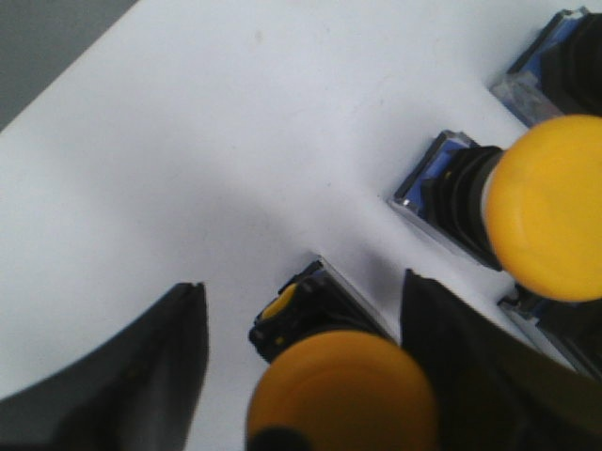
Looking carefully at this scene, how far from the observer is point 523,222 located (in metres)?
0.09

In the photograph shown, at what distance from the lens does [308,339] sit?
0.10m

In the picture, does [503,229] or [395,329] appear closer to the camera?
[503,229]

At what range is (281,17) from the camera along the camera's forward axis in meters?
0.16

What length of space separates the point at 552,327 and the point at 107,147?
0.502 feet

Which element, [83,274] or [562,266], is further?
[83,274]

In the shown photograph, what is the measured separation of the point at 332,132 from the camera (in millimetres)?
163

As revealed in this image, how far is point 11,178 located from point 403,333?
0.439 feet

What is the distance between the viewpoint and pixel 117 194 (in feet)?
0.52

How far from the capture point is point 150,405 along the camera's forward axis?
0.08 meters

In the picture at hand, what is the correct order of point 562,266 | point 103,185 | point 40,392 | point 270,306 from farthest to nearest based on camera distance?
point 103,185
point 270,306
point 562,266
point 40,392

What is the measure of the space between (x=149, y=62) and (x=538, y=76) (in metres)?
0.13

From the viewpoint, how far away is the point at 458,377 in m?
0.09

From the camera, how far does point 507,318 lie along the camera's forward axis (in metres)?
0.17

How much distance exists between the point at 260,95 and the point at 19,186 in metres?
0.09

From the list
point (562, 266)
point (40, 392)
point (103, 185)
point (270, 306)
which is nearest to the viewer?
point (40, 392)

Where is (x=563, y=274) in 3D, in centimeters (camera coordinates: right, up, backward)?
(5.2, -1.4, -9.3)

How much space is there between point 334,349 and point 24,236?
0.12 meters

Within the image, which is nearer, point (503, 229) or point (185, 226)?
point (503, 229)

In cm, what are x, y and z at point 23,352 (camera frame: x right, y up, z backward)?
(-9.4, -5.0, -15.7)

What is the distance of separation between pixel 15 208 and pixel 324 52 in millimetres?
117

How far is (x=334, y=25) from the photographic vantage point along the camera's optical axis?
161mm

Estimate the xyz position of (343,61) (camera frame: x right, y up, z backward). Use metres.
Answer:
(0.015, 0.050, -0.162)
